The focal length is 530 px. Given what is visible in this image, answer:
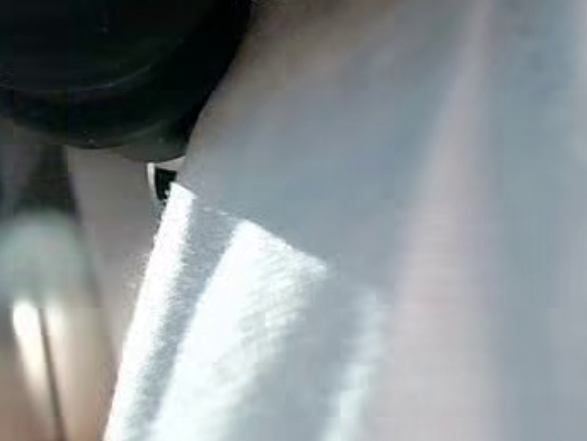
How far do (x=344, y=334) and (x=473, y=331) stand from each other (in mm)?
13

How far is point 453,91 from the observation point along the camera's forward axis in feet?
0.206

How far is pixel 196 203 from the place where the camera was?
0.074 metres

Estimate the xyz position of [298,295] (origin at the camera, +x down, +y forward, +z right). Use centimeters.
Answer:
(0.9, 6.5, 0.1)

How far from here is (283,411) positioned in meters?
0.059

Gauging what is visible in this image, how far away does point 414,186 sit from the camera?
63 millimetres

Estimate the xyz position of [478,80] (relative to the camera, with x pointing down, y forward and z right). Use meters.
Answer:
(-0.016, 0.061, 0.021)

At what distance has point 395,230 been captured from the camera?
62 millimetres

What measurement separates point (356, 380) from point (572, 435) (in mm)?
19

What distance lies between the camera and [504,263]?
0.184ft

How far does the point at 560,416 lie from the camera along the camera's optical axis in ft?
0.164

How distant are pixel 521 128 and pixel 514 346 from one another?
0.073 ft

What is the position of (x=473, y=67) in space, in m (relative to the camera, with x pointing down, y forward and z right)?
(-0.017, 0.062, 0.020)

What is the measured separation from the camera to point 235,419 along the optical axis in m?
0.061

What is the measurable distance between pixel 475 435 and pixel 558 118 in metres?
0.032

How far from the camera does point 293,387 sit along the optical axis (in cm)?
6.0
